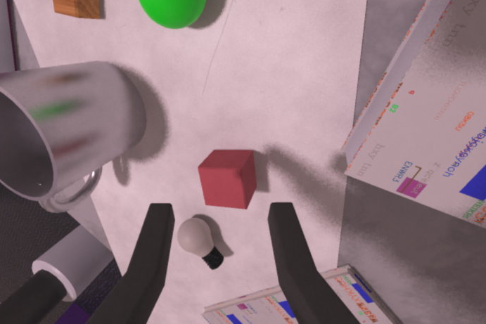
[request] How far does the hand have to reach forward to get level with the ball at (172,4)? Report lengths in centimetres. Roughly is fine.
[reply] Around 8 centimetres.
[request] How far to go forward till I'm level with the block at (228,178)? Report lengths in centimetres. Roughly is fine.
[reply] Around 5 centimetres.
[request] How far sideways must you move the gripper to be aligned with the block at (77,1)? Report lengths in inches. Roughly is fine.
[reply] Left: 4 inches.
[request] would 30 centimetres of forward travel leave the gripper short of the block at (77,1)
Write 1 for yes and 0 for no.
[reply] 0
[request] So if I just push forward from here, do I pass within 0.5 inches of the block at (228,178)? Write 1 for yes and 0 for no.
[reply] 0
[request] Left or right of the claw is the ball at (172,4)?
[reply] Left.
